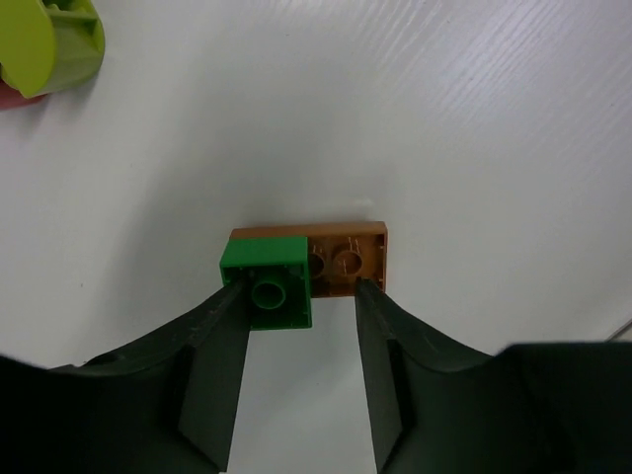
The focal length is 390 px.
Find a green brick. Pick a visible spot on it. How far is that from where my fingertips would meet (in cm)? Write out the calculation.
Where the fingertips would meet: pixel (302, 285), depth ~ 14.9 cm
Green brick: pixel (273, 264), depth ~ 13.9 cm
Forward = object depth - fingertip depth = 13.9 - 14.9 = -1.0 cm
Right of the fingertips ~ -1.0 cm
Down from the fingertips ~ -0.9 cm
Straight-line distance = sqrt(forward**2 + right**2 + down**2) = sqrt((-1.0)**2 + (-1.0)**2 + (-0.9)**2) = 1.7 cm
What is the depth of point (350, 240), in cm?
15.6
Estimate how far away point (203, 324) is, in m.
0.096
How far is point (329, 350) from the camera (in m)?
0.202
